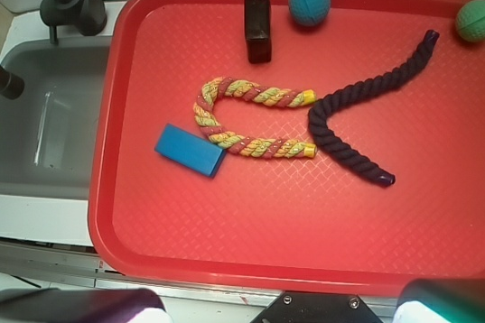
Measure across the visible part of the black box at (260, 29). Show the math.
True span ≈ 2.3 cm
Edge pixels: (245, 29), (270, 29)
Apparent span = 270 - 245 = 25 px
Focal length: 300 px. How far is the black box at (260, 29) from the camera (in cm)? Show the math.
Depth = focal length · true span / apparent span = 300 · 2.3 / 25 = 27.6 cm
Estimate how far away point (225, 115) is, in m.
0.294
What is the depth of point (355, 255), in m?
0.278
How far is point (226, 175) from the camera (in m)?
0.288
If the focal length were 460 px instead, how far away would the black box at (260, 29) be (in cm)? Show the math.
Depth = focal length · true span / apparent span = 460 · 2.3 / 25 = 42.3 cm
